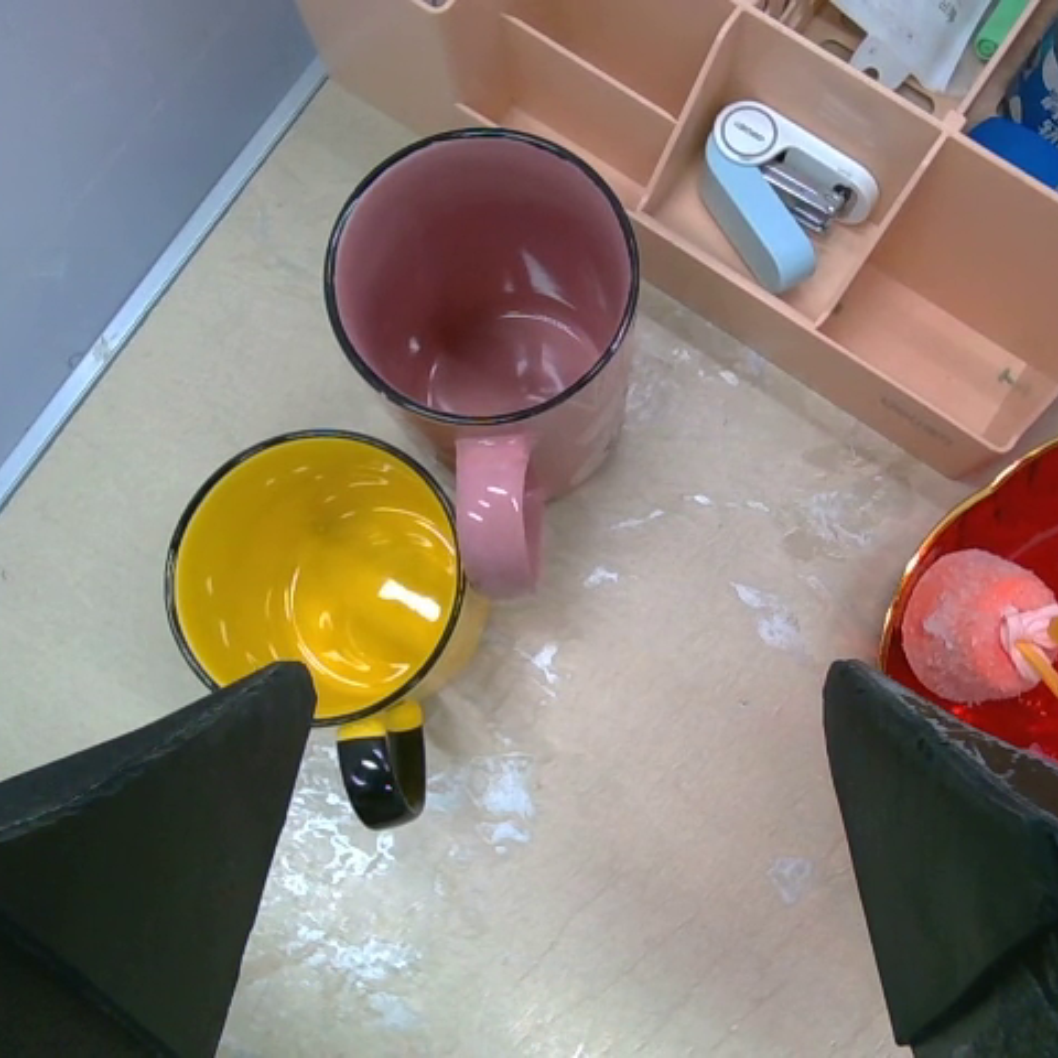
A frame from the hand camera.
The stapler at 774,186 has a width of 56 millimeters.
The camera sees the yellow mug at 316,549 at a depth of 326 millimeters.
